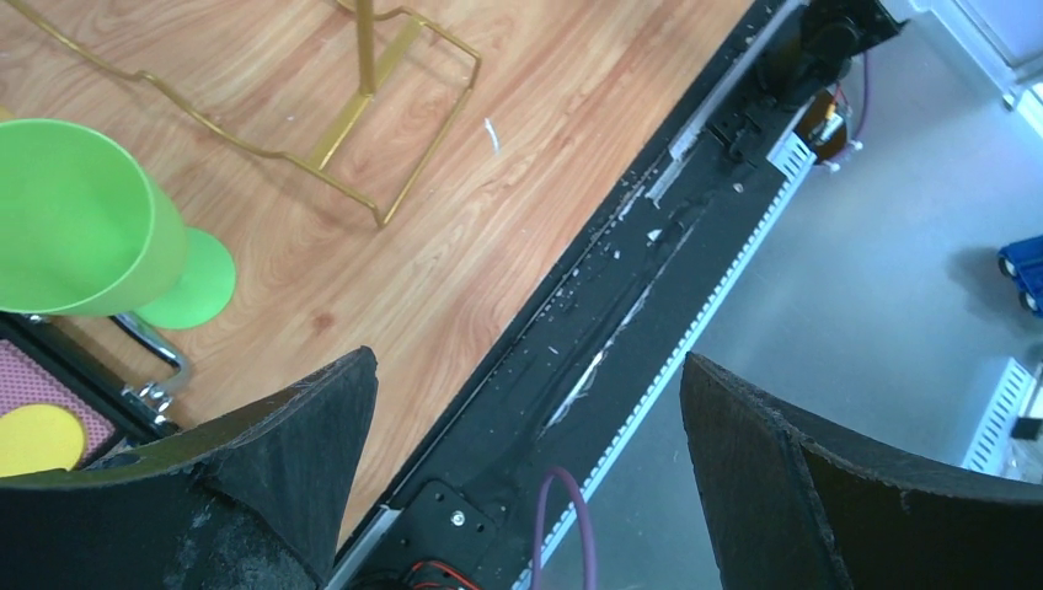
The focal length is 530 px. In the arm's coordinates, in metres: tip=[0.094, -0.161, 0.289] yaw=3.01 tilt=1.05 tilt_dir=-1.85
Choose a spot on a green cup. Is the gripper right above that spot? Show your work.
Green cup: pixel (102, 255)
Spot straight below the gripper: (431, 370)
Offset right in the image ≈ -0.200 m
Offset up in the image ≈ 0.062 m
Image right, in the arm's axes = (cos(yaw), sin(yaw)) = (cos(3.01), sin(3.01)) = (-0.991, 0.131)
Image up, in the arm's axes = (-sin(yaw), cos(yaw)) = (-0.131, -0.991)
Move = offset right × image right + offset up × image up = -0.200 × (-0.991, 0.131) + 0.062 × (-0.131, -0.991) = (0.190, -0.088) m
Goal = tip + move = (0.094, -0.161) + (0.190, -0.088) = (0.284, -0.249) m
Length of the move = √(0.190² + (-0.088)²) = 0.209 m
Lined up (within 0.02 m)? 0.209 ≥ 0.02, so no
